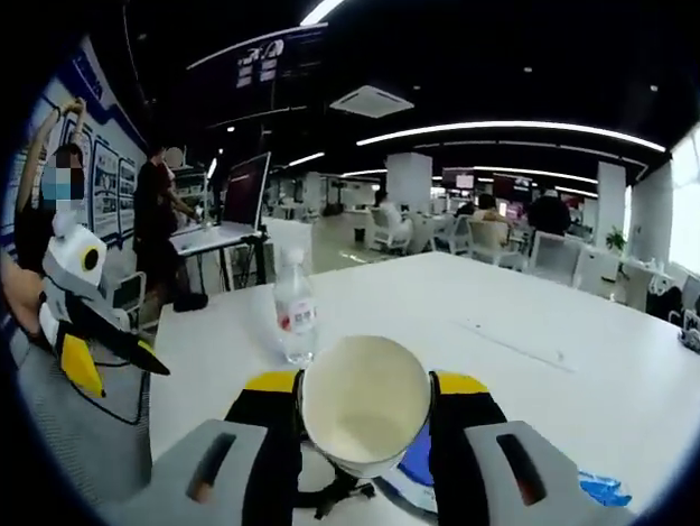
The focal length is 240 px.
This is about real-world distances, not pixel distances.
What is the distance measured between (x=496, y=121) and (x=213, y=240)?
14.185ft

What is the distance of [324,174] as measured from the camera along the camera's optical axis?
18.103 feet

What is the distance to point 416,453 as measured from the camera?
6.81 inches

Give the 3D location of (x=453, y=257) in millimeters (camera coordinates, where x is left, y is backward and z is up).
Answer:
(-486, -1043, 28)

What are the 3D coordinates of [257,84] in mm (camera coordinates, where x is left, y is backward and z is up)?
(314, -565, 581)

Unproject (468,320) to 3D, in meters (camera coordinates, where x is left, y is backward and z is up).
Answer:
(-0.263, -0.468, -0.127)

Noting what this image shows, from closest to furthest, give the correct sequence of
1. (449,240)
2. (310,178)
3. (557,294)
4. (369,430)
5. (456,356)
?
(369,430) → (456,356) → (557,294) → (449,240) → (310,178)

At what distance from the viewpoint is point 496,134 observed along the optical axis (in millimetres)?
3787

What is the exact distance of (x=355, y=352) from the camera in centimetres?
11.6

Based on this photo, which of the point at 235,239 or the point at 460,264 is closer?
the point at 235,239

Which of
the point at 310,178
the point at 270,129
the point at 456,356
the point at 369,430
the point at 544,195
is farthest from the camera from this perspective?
the point at 310,178

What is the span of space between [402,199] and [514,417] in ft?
18.831

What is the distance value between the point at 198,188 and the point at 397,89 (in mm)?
4498

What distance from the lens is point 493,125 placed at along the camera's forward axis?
9.933 feet

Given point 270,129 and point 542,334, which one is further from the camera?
point 270,129

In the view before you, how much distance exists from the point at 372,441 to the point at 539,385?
34.6 centimetres

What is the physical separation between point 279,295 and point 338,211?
5517 mm

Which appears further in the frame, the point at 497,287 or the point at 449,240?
the point at 449,240

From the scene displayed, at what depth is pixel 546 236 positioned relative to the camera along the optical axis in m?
1.306

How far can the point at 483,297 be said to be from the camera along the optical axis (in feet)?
1.932

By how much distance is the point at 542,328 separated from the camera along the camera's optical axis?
0.396m

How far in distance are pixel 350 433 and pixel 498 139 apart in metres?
5.736

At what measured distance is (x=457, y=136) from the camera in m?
4.544
